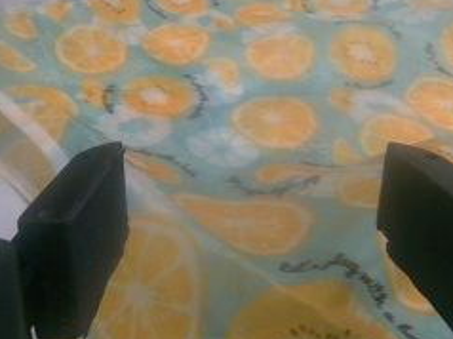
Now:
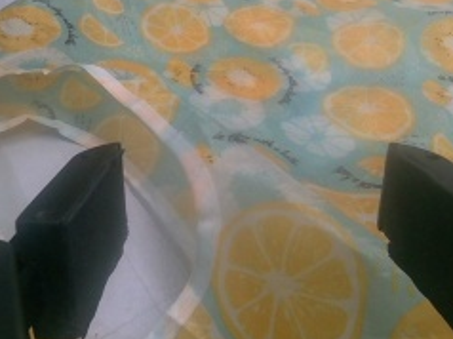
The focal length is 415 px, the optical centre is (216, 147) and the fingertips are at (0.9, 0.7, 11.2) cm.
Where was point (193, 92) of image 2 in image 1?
[103, 112]
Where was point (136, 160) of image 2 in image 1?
[38, 182]
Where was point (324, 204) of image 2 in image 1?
[182, 214]
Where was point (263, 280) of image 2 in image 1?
[124, 291]
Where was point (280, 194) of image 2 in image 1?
[143, 206]
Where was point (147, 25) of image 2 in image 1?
[61, 48]
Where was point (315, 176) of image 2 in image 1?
[205, 186]
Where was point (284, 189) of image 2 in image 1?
[147, 201]
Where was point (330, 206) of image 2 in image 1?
[187, 215]
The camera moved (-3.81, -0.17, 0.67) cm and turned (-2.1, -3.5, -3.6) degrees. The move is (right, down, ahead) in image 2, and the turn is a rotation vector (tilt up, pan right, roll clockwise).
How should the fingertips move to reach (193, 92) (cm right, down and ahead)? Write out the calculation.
In image 1: (103, 112)
Lens distortion: small
With the camera's turn undone = (103, 112) rotated by (2.1, 3.5, 3.6) degrees = (132, 91)
Parallax in x = 132 - 193 = -61 px
Pixels from centre = 132 - 216 = -84 px
Depth = (focal length · move right - pixels from centre · move ahead) / parallax = (415 · (-3.81) - (-84) · 0.67) / (-61) = (-1581.15 - (-56.28)) / (-61) = -1524.87 / (-61) = 25.0 cm
Right of the camera = (x - centre x) · depth / focal length = (193 - 216) · 25.0 / 415 = -1.4 cm
Down from the camera = (y - centre y) · depth / focal length = (92 - 147) · 25.0 / 415 = -3.3 cm
From the fingertips = (right, down, depth) - fingertips = (-1.4, -3.3, 25.0) - (0.9, 0.7, 11.2) = (-2.3, -4.0, 13.8) cm
Is that point where the fingertips would close? no
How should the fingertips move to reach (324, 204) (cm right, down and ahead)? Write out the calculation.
In image 1: (182, 214)
Lens distortion: small
With the camera's turn undone = (182, 214) rotated by (2.1, 3.5, 3.6) degrees = (204, 197)
Parallax in x = 204 - 324 = -120 px
Pixels from centre = 204 - 216 = -12 px
Depth = (focal length · move right - pixels from centre · move ahead) / parallax = (415 · (-3.81) - (-12) · 0.67) / (-120) = (-1581.15 - (-8.04)) / (-120) = -1573.11 / (-120) = 13.1 cm
Right of the camera = (x - centre x) · depth / focal length = (324 - 216) · 13.1 / 415 = 3.4 cm
Down from the camera = (y - centre y) · depth / focal length = (204 - 147) · 13.1 / 415 = 1.8 cm
From the fingertips = (right, down, depth) - fingertips = (3.4, 1.8, 13.1) - (0.9, 0.7, 11.2) = (2.5, 1.1, 1.9) cm
Is that point where the fingertips would close? maybe
